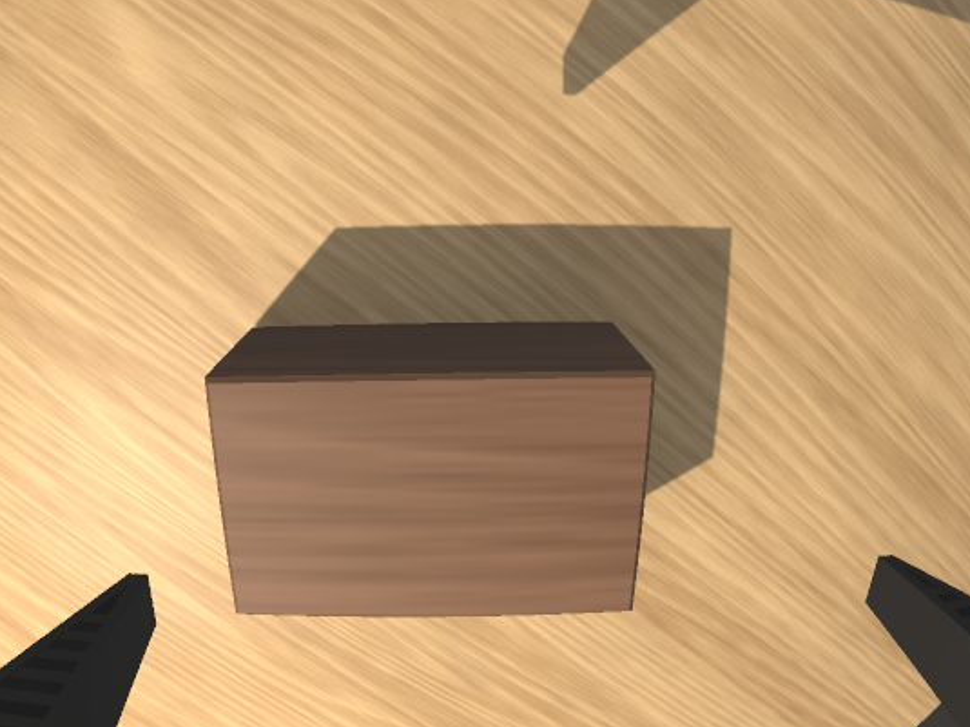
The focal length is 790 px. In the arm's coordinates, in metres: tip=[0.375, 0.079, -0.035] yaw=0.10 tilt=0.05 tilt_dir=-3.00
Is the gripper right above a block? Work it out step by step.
Block: at (432, 468)
Where the gripper would land: (503, 424)
Offset right in the image: about -0.014 m
Offset up in the image: about -0.010 m
Image right, in the arm's axes = (cos(yaw), sin(yaw)) = (cos(0.10), sin(0.10)) = (0.995, 0.100)
Image up, in the arm's axes = (-sin(yaw), cos(yaw)) = (-0.100, 0.995)
Move = offset right * image right + offset up * image up = -0.014 * (0.995, 0.100) + (-0.010) * (-0.100, 0.995) = (-0.013, -0.011) m
New position = tip + move = (0.375, 0.079) + (-0.013, -0.011) = (0.362, 0.068) m
Distance to move = sqrt((-0.013)^2 + (-0.011)^2) = 0.017 m
Lined up (within 0.02 m)? 0.017 < 0.02, so yes
